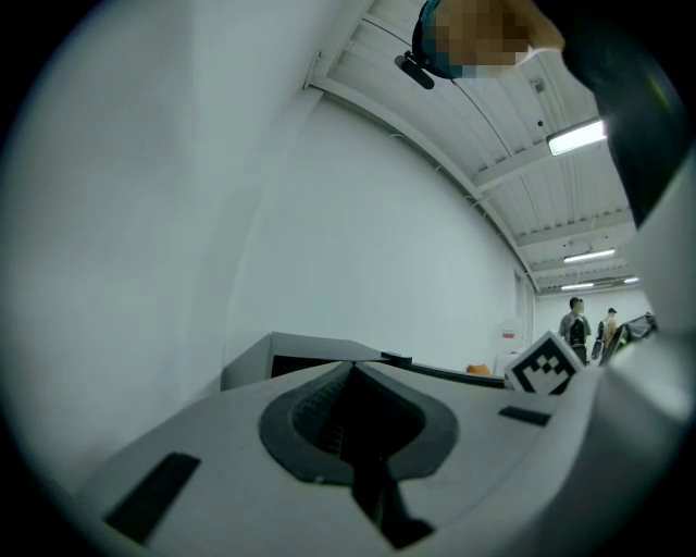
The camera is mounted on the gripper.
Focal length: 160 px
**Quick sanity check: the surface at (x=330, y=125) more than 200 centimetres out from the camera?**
no

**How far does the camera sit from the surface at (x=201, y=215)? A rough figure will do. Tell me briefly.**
Looks like 42 centimetres.

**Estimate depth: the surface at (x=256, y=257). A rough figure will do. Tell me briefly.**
Roughly 59 centimetres from the viewpoint.

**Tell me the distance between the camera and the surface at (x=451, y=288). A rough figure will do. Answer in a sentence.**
Its depth is about 114 centimetres.

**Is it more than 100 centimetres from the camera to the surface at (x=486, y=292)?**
yes

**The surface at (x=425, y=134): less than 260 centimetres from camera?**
yes

